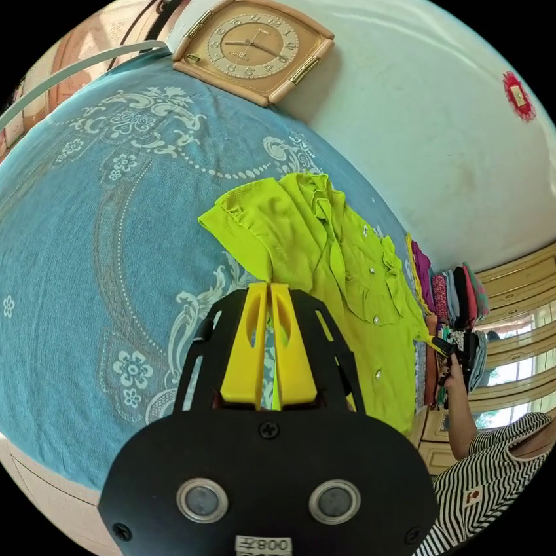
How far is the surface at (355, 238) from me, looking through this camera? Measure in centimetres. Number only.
47.6
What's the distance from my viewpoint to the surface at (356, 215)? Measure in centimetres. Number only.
52.7
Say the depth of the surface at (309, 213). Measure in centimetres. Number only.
35.3
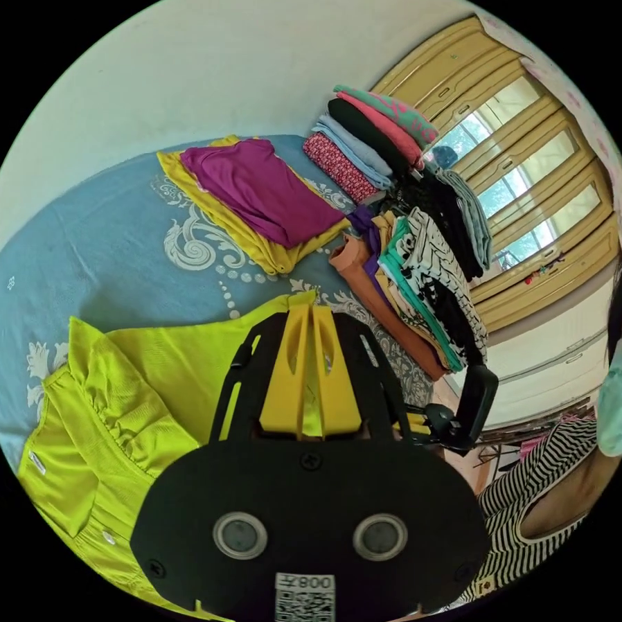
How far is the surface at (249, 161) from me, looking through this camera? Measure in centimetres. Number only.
39.5
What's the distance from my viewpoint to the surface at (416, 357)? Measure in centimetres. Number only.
47.6
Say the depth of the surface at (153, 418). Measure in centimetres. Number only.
15.8
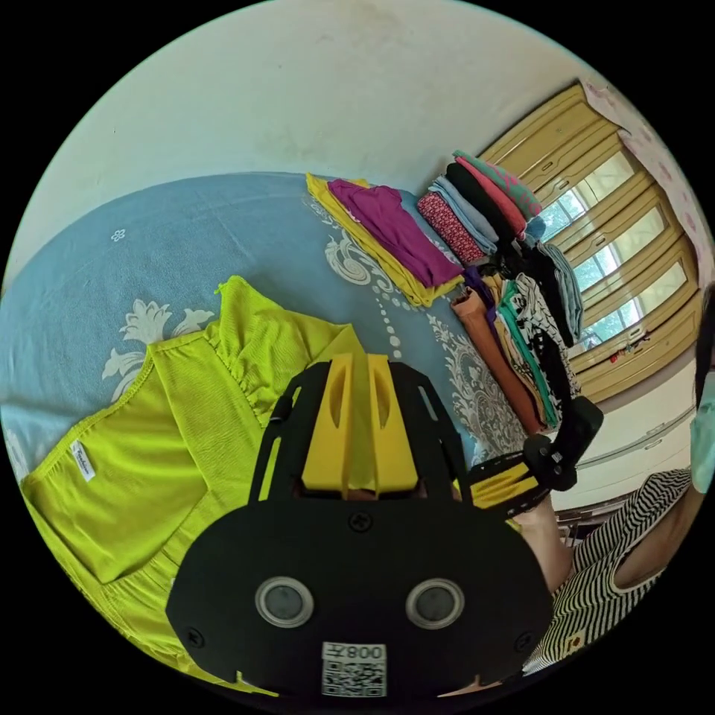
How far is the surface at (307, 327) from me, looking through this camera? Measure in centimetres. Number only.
24.3
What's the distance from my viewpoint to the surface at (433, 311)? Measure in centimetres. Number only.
44.5
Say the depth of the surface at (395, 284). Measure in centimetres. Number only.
40.7
